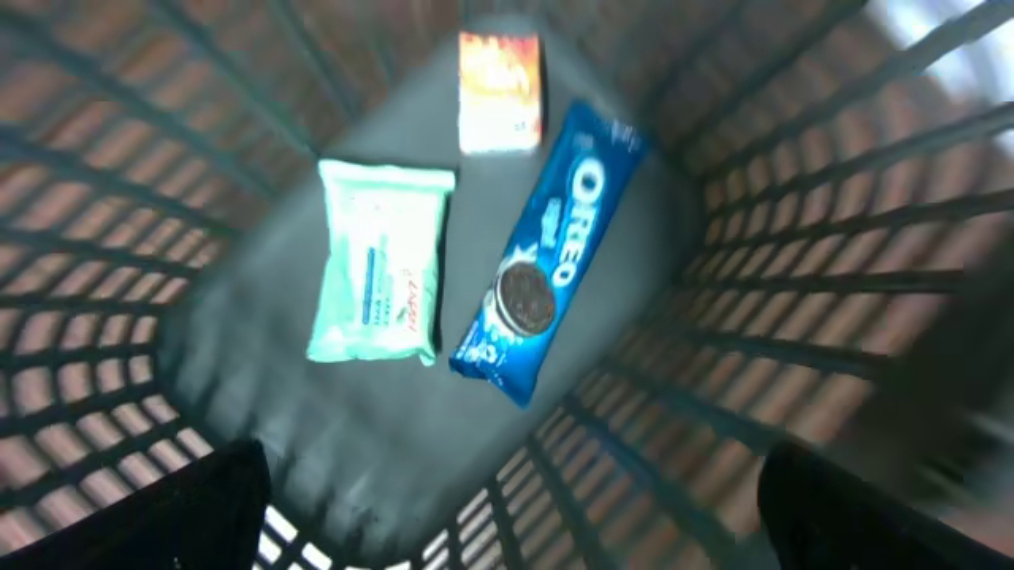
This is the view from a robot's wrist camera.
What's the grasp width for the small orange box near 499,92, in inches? 2.2
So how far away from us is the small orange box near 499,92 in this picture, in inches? 13.9
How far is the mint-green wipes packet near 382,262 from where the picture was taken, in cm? 33.5
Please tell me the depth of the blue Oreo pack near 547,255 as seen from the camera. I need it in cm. 34.7
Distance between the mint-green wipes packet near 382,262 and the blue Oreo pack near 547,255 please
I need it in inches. 4.3
